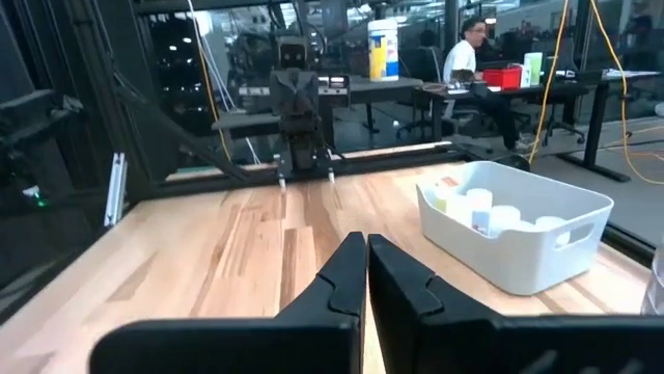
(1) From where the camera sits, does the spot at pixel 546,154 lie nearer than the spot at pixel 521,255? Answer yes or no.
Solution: No.
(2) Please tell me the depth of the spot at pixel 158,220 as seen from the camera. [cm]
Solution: 62.2 cm.
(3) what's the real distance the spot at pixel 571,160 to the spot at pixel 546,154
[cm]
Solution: 24.9 cm.
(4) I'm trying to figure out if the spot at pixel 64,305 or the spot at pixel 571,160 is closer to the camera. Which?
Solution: The spot at pixel 64,305.
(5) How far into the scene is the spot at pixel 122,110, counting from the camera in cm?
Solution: 66.2 cm.
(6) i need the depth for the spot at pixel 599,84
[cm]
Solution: 290.4 cm.
